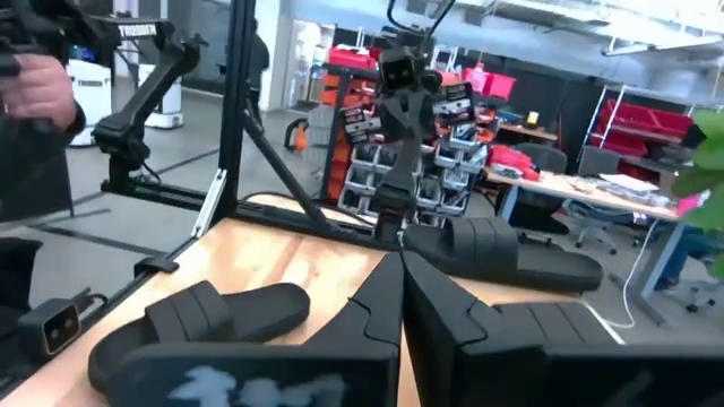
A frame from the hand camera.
depth of pixel (505, 254) (feet): 1.3
d_depth(pixel (680, 327), pixel (94, 286)) (feet): 2.1
range to pixel (542, 216) (feet): 8.7
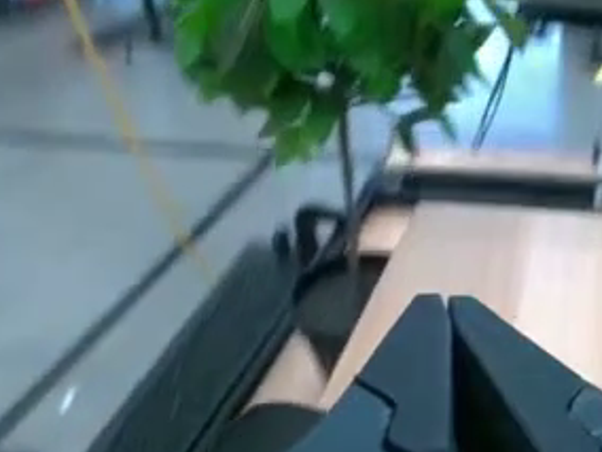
depth of the shelf @ (528, 281) (feet): 1.6
d_depth(pixel (567, 20), pixel (446, 425)) (feet): 3.8
range to pixel (54, 351) (feet): 7.2
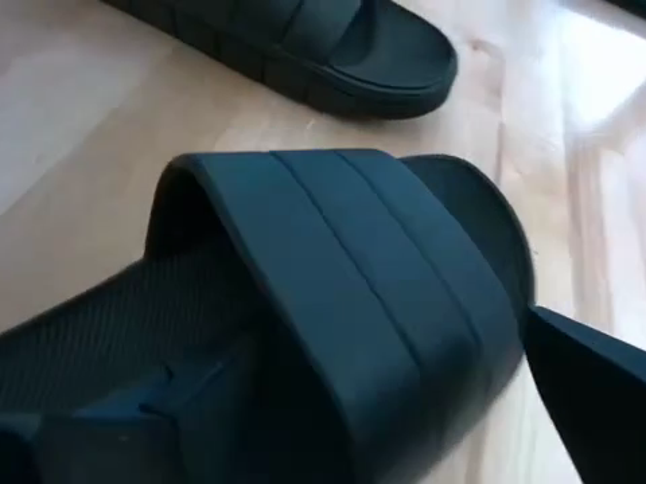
depth of the ribbed strap @ (355, 284) (feet): 0.4
d_depth(pixel (234, 22), pixel (54, 261)) (feet): 0.2
range to pixel (536, 41) (feet): 1.2
